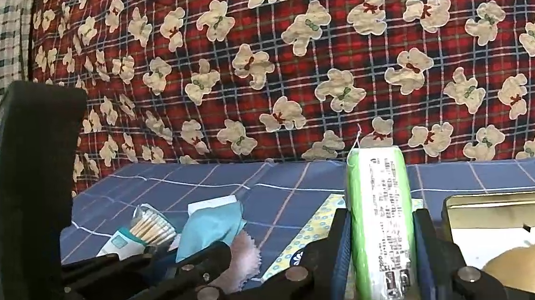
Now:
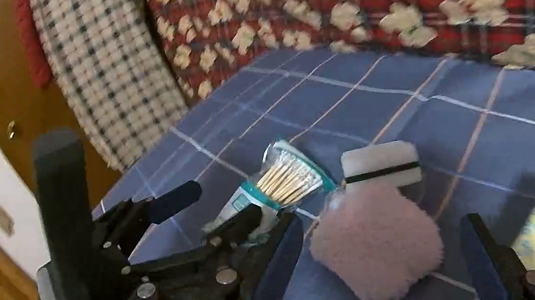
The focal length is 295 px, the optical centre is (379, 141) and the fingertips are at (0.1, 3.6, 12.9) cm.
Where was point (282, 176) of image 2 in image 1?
[147, 226]
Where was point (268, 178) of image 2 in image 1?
[137, 226]
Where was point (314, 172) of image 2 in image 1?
[169, 225]
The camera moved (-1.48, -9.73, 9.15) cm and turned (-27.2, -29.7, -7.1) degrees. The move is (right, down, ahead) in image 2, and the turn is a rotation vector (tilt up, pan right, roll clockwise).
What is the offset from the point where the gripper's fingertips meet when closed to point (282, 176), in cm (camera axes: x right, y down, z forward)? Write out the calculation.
Same point in image 1: (147, 226)
Lens distortion: too large to triangulate
Depth: about 22.8 cm
Right of the camera: about -7.8 cm
Down from the camera: about 2.9 cm
Offset = (right, down, depth) - fingertips = (-7.8, 2.9, 22.8) - (0.1, 3.6, 12.9) = (-7.9, -0.7, 9.9) cm
Between the fingers? no
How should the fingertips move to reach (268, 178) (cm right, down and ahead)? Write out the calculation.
Same point in image 1: (137, 226)
Lens distortion: too large to triangulate
Depth: about 22.6 cm
Right of the camera: about -9.0 cm
Down from the camera: about 3.0 cm
Offset = (right, down, depth) - fingertips = (-9.0, 3.0, 22.6) - (0.1, 3.6, 12.9) = (-9.1, -0.6, 9.7) cm
Between the fingers? no
